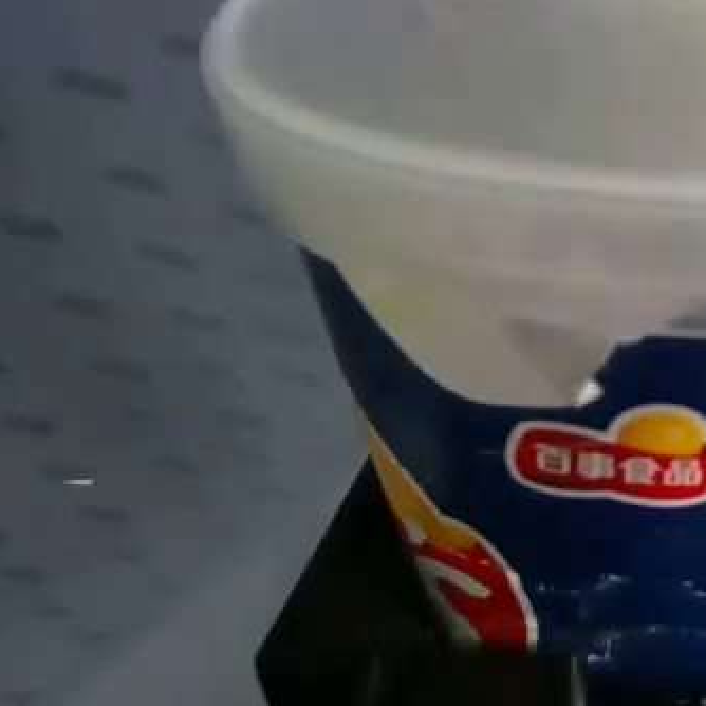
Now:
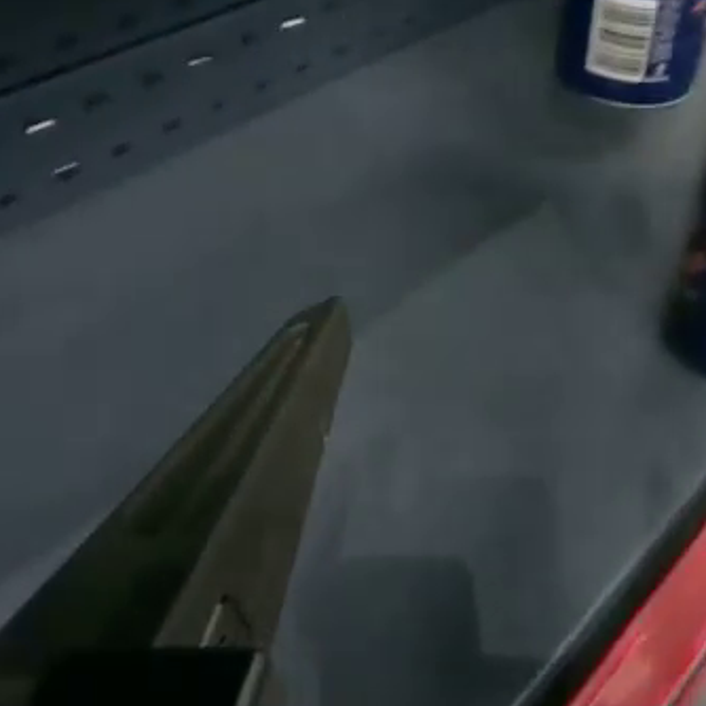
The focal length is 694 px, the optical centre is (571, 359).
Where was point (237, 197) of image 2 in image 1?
out of view
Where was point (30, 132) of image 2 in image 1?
out of view
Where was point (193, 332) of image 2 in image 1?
out of view
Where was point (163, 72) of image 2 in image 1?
out of view
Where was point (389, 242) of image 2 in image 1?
out of view
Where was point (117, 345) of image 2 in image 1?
out of view
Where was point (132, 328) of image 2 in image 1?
out of view
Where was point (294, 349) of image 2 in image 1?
on the gripper
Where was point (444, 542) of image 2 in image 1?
out of view
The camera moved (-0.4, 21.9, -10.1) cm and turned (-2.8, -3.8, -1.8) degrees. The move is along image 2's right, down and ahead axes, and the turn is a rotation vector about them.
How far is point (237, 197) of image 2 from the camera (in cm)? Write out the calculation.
In image 1: out of view, so can't triangulate
Estimated depth ≈ 32.3 cm
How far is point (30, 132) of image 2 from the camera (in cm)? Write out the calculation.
In image 1: out of view, so can't triangulate
Estimated depth ≈ 28.6 cm
